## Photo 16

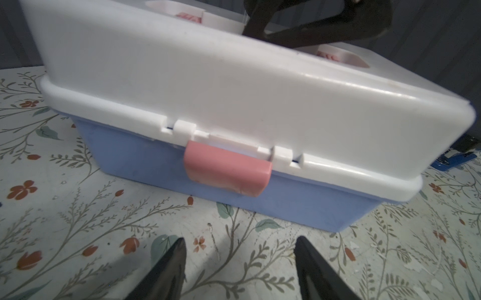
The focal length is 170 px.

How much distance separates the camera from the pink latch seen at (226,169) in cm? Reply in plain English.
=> In camera coordinates, the pink latch seen at (226,169) has a depth of 10 centimetres.
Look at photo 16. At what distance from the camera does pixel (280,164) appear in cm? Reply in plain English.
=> In camera coordinates, pixel (280,164) has a depth of 10 centimetres.
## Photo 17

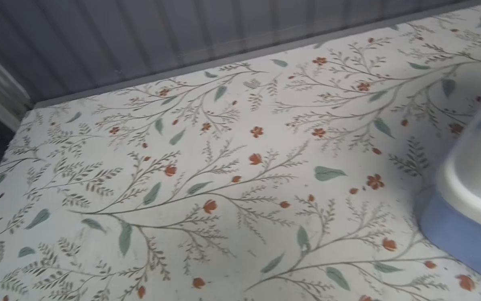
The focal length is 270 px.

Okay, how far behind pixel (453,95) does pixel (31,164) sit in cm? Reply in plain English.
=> Measured from the camera, pixel (31,164) sits behind pixel (453,95) by 6 centimetres.
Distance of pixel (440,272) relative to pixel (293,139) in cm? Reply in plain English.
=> In the real scene, pixel (293,139) and pixel (440,272) are separated by 18 centimetres, point to point.
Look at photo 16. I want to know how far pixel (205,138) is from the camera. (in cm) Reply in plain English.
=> Judging by eye, pixel (205,138) is 10 centimetres from the camera.
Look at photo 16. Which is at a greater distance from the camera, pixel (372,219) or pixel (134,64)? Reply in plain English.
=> Out of pixel (372,219) and pixel (134,64), the one further from the camera is pixel (372,219).
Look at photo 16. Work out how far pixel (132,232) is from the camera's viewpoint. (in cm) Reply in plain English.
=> Seen from the camera, pixel (132,232) lies at a depth of 13 centimetres.
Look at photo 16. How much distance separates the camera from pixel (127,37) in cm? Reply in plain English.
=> The camera sees pixel (127,37) at a depth of 8 centimetres.
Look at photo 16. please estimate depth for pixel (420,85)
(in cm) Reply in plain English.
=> The estimated depth of pixel (420,85) from the camera is 9 centimetres.
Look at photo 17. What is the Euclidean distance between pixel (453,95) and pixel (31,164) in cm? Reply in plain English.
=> The Euclidean distance from pixel (453,95) to pixel (31,164) measures 56 centimetres.
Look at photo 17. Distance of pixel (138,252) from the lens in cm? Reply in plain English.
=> The distance from the camera to pixel (138,252) is 28 centimetres.
